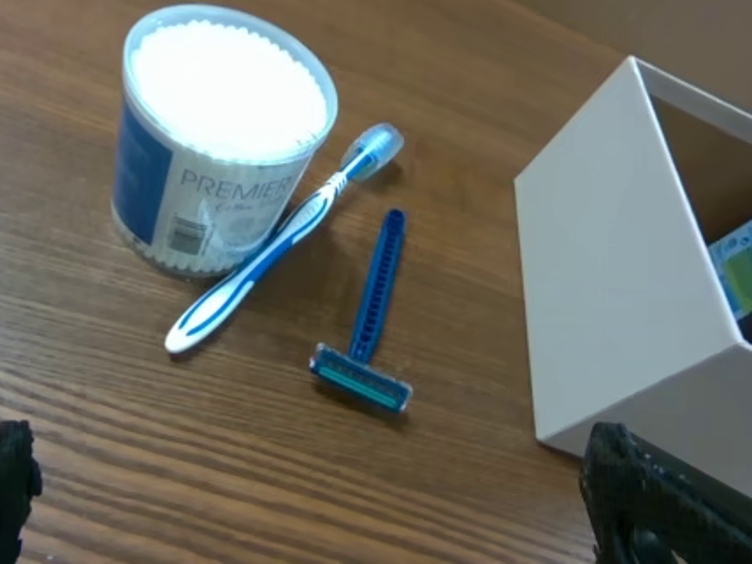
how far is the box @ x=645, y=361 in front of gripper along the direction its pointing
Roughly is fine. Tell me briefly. Around 11 centimeters to go.
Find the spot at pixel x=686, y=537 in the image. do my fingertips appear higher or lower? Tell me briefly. In the image, the fingertips appear higher than the spot at pixel x=686, y=537.
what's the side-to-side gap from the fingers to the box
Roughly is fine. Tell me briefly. I'd say 13 centimeters right.
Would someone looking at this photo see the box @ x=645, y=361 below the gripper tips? No.
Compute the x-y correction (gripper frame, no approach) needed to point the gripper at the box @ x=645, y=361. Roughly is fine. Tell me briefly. Shift 13 centimeters right and 6 centimeters down.
